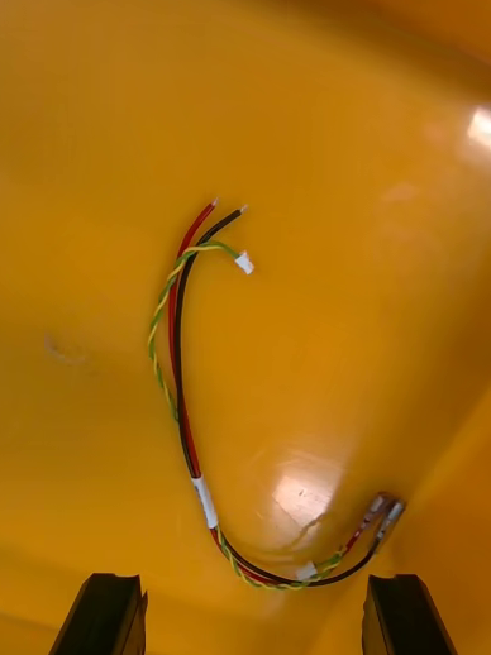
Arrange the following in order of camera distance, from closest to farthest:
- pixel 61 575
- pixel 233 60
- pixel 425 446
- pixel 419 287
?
pixel 233 60 < pixel 419 287 < pixel 425 446 < pixel 61 575

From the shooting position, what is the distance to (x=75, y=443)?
0.18 metres

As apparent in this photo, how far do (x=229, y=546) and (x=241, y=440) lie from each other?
0.05 m

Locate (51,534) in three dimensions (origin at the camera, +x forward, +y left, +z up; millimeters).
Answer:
(196, 77, -83)

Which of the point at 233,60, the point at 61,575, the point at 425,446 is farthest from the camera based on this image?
the point at 61,575

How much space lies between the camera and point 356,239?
15.0 centimetres

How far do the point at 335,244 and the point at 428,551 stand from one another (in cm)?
11.3

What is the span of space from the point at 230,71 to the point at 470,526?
6.11 inches

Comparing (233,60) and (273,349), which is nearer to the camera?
(233,60)

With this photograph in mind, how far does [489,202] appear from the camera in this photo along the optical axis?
0.14 m

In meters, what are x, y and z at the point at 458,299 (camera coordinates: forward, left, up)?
(0.157, -0.067, 0.009)

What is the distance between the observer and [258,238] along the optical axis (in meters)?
0.15

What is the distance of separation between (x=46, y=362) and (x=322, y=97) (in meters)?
0.12

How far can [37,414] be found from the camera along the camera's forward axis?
17.5 centimetres

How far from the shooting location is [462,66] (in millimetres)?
132

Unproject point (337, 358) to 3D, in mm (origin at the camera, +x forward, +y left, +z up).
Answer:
(165, -30, -10)

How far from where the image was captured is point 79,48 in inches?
5.22

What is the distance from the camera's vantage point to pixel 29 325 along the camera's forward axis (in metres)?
0.16

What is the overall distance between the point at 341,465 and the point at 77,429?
0.316 ft

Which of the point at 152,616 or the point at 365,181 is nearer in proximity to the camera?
the point at 365,181

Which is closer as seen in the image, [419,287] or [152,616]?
[419,287]

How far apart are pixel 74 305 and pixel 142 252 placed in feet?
0.10

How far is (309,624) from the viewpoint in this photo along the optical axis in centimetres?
21.5
